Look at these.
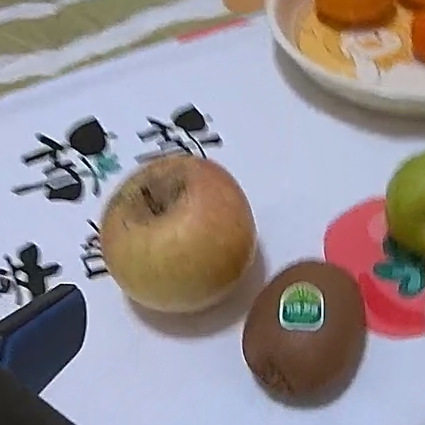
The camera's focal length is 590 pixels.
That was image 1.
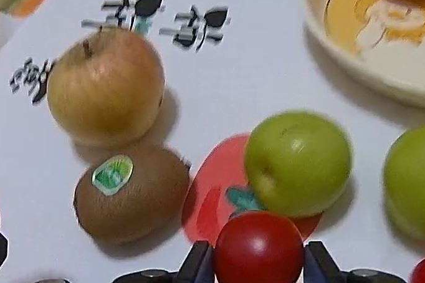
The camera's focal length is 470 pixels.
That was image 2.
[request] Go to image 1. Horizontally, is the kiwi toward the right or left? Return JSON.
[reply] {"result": "right"}
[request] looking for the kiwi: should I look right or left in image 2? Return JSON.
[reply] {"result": "left"}
